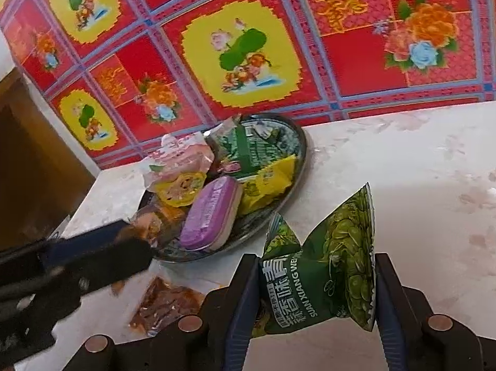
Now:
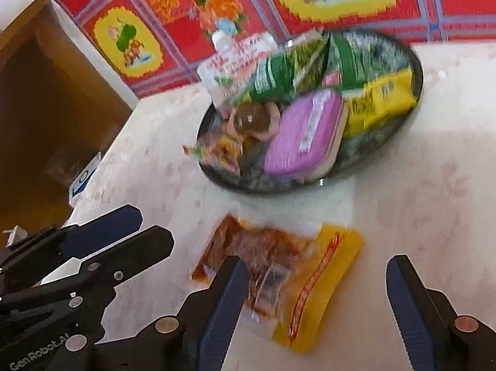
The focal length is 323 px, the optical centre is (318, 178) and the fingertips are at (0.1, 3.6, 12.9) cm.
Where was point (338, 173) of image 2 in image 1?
[234, 245]
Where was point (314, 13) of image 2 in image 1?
[233, 101]
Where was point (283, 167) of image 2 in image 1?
[191, 241]
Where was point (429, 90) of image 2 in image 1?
[318, 168]
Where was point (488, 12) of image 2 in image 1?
[381, 87]
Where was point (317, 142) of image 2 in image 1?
[213, 221]
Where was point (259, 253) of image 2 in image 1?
[174, 308]
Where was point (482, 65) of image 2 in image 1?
[368, 139]
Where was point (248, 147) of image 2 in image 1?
[174, 222]
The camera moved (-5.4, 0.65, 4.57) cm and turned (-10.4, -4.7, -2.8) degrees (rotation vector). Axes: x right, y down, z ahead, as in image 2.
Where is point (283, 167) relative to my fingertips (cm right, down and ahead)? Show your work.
Match in image 1: (191, 241)
Lens distortion: too large to triangulate
Depth ≈ 17.4 cm
Right of the camera = (x - centre x) · depth / focal length = (283 - 318) · 17.4 / 323 = -1.9 cm
Down from the camera = (y - centre y) · depth / focal length = (167 - 178) · 17.4 / 323 = -0.6 cm
From the fingertips = (right, down, depth) - fingertips = (-1.9, -0.6, 17.4) - (0.1, 3.6, 12.9) = (-2.0, -4.2, 4.5) cm
Between the fingers? no
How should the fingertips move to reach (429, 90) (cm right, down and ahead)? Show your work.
Match in image 1: (318, 168)
Lens distortion: too large to triangulate
Depth ≈ 20.7 cm
Right of the camera ≈ 7.7 cm
Down from the camera ≈ -6.1 cm
From the fingertips = (right, down, depth) - fingertips = (7.7, -6.1, 20.7) - (0.1, 3.6, 12.9) = (7.6, -9.7, 7.8) cm
Between the fingers? no
